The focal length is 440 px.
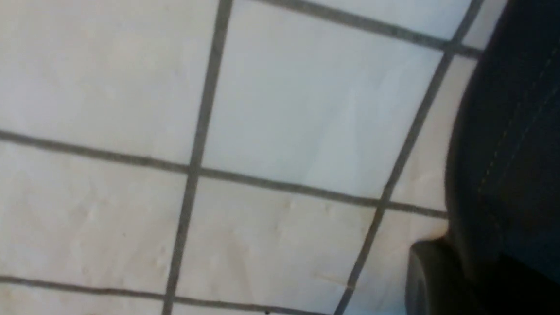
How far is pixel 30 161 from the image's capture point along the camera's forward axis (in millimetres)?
101

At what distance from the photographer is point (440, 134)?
0.106 m

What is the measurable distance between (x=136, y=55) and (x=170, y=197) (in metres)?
0.035

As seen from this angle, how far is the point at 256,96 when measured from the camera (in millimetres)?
99

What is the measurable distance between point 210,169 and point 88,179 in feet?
0.092

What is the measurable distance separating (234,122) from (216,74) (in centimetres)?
1.2

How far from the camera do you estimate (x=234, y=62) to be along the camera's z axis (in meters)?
0.095

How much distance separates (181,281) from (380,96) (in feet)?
0.234

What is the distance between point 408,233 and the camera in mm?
119

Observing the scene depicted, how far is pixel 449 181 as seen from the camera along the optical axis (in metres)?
0.111

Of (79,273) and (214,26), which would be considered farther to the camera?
(79,273)

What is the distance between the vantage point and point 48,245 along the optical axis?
4.37 inches

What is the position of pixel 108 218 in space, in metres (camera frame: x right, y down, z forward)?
(-0.042, 0.015, 0.109)

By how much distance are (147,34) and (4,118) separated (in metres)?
0.036

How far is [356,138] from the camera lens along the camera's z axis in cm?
10.5

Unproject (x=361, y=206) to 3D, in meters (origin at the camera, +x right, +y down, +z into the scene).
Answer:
(0.021, 0.013, 0.114)

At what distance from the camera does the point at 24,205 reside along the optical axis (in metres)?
0.106

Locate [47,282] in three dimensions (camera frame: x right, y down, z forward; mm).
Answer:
(-60, 33, 116)

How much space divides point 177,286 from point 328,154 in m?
0.055

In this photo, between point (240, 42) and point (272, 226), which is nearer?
point (240, 42)
